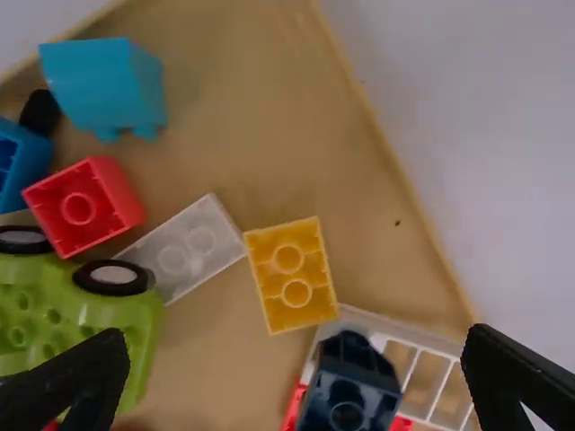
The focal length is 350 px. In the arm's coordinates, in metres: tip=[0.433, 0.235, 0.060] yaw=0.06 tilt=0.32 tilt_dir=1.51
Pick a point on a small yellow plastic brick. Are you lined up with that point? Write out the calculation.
Small yellow plastic brick: at (292, 275)
Going straight down, the gripper lands at: (291, 282)
Gap right in the image ≈ 0.000 m
Gap up in the image ≈ 0.003 m
Image right, in the arm's axes = (cos(yaw), sin(yaw)) = (cos(0.06), sin(0.06)) = (0.998, 0.060)
Image up, in the arm's axes = (-sin(yaw), cos(yaw)) = (-0.060, 0.998)
Move = gap right × image right + gap up × image up = 0.000 × (0.998, 0.060) + 0.003 × (-0.060, 0.998) = (0.000, 0.003) m
New position = tip + move = (0.433, 0.235) + (0.000, 0.003) = (0.433, 0.238) m
Distance to move = √(0.000² + 0.003²) = 0.003 m
Lined up (within 0.02 m)? 0.003 < 0.02, so yes
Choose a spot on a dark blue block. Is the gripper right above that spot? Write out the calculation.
Dark blue block: at (349, 390)
Going straight down, the gripper lands at: (291, 282)
Gap right in the image ≈ 0.020 m
Gap up in the image ≈ -0.034 m
Image right, in the arm's axes = (cos(yaw), sin(yaw)) = (cos(0.06), sin(0.06)) = (0.998, 0.060)
Image up, in the arm's axes = (-sin(yaw), cos(yaw)) = (-0.060, 0.998)
Move = gap right × image right + gap up × image up = 0.020 × (0.998, 0.060) + (-0.034) × (-0.060, 0.998) = (0.022, -0.033) m
New position = tip + move = (0.433, 0.235) + (0.022, -0.033) = (0.455, 0.202) m
Distance to move = √(0.022² + (-0.033)²) = 0.040 m
Lined up (within 0.02 m)? 0.040 ≥ 0.02, so no
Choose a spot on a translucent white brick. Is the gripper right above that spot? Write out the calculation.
Translucent white brick: at (186, 246)
Going straight down, the gripper lands at: (291, 282)
Gap right in the image ≈ -0.047 m
Gap up in the image ≈ 0.014 m
Image right, in the arm's axes = (cos(yaw), sin(yaw)) = (cos(0.06), sin(0.06)) = (0.998, 0.060)
Image up, in the arm's axes = (-sin(yaw), cos(yaw)) = (-0.060, 0.998)
Move = gap right × image right + gap up × image up = -0.047 × (0.998, 0.060) + 0.014 × (-0.060, 0.998) = (-0.048, 0.011) m
New position = tip + move = (0.433, 0.235) + (-0.048, 0.011) = (0.385, 0.246) m
Distance to move = √((-0.048)² + 0.011²) = 0.049 m
Lined up (within 0.02 m)? 0.049 ≥ 0.02, so no
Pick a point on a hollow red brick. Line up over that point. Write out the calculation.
Hollow red brick: at (85, 206)
Going straight down, the gripper lands at: (291, 282)
Gap right in the image ≈ -0.087 m
Gap up in the image ≈ 0.032 m
Image right, in the arm's axes = (cos(yaw), sin(yaw)) = (cos(0.06), sin(0.06)) = (0.998, 0.060)
Image up, in the arm's axes = (-sin(yaw), cos(yaw)) = (-0.060, 0.998)
Move = gap right × image right + gap up × image up = -0.087 × (0.998, 0.060) + 0.032 × (-0.060, 0.998) = (-0.089, 0.027) m
New position = tip + move = (0.433, 0.235) + (-0.089, 0.027) = (0.344, 0.262) m
Distance to move = √((-0.089)² + 0.027²) = 0.093 m
Lined up before the move (within 0.02 m)? 0.093 ≥ 0.02, so no
